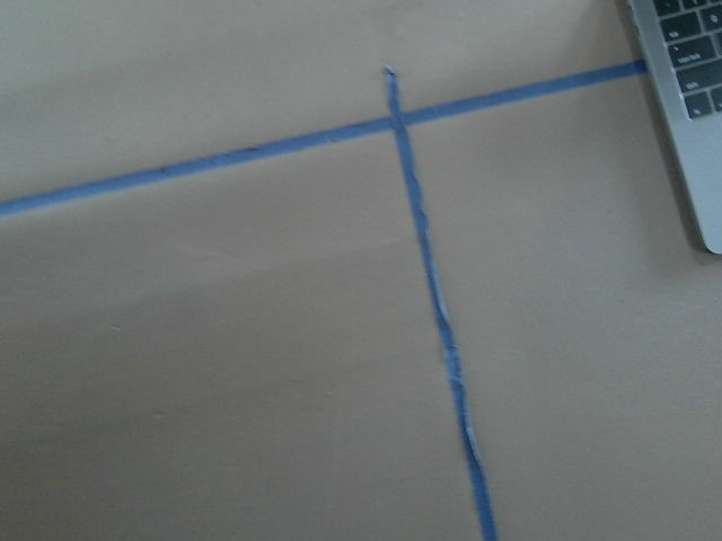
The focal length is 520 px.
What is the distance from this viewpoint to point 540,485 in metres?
0.353

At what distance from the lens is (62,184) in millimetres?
361

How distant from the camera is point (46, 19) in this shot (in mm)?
368

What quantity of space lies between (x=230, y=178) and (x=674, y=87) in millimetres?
319

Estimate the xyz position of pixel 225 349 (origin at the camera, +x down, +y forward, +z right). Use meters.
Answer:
(0.052, 0.356, -0.092)

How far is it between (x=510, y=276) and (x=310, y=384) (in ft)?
0.509

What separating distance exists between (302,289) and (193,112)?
0.145 metres

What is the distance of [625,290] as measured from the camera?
0.362 metres

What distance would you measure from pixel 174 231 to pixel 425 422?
0.215 meters

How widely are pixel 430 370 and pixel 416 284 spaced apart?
0.059 m

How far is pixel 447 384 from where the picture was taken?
0.356 m

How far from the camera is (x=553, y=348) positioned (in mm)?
358

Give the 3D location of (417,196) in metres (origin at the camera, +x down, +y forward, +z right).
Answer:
(-0.053, 0.364, 0.039)

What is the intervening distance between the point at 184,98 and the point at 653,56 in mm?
333

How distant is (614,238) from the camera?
14.31 inches

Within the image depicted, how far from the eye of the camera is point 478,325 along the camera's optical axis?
359 millimetres

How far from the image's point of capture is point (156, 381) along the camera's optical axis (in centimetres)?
35.4

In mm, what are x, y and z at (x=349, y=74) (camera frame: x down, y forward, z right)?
(-139, 368, -9)
